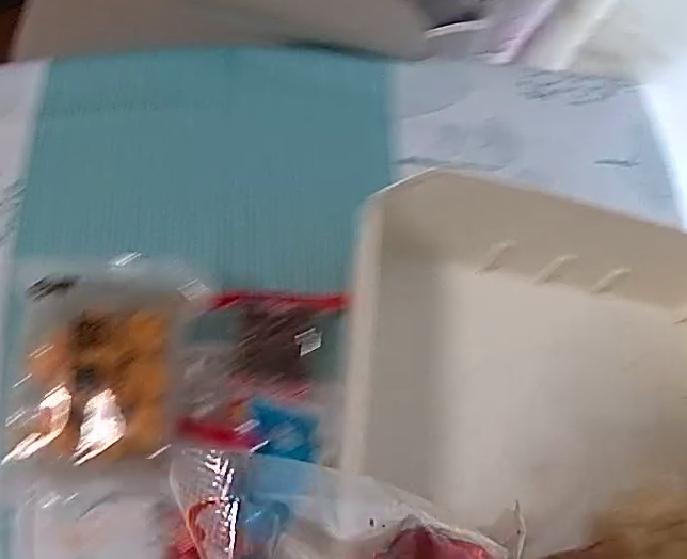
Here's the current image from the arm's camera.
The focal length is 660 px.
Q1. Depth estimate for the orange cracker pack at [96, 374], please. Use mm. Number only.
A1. 296

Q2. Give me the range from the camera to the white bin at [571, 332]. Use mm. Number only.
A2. 390

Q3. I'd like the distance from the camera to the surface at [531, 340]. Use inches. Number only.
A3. 15.1

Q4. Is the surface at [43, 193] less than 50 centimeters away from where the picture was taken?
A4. yes

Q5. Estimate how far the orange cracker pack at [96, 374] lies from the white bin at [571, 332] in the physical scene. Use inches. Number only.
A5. 10.8

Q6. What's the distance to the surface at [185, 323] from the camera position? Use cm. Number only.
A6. 31.8

